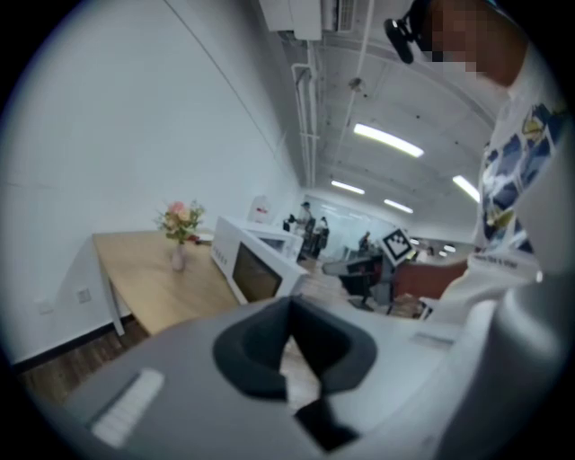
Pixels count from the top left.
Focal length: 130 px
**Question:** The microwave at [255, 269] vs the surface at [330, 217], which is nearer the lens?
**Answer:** microwave at [255, 269]

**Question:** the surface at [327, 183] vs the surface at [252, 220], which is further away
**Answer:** surface at [327, 183]

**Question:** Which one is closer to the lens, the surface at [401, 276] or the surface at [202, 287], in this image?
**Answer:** surface at [401, 276]

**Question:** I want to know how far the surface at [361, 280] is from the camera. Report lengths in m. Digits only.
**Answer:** 0.26

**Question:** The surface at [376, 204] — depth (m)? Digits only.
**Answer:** 4.99

